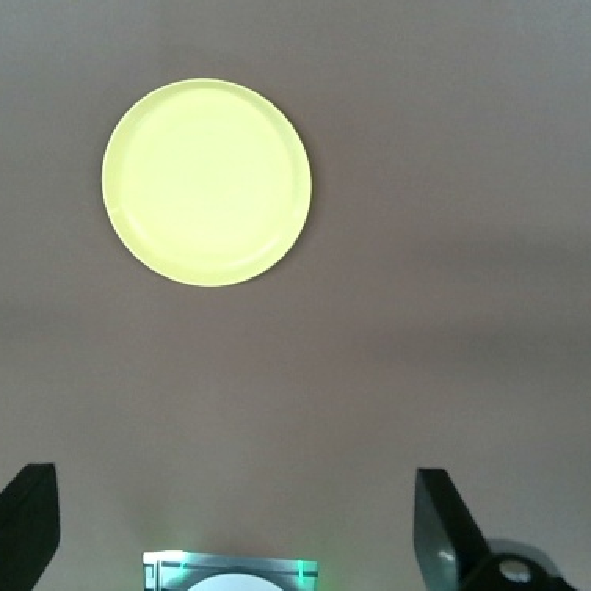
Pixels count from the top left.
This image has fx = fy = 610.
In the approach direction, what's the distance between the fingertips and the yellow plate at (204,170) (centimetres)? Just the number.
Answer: 39.7
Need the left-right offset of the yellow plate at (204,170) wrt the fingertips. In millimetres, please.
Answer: left by 56
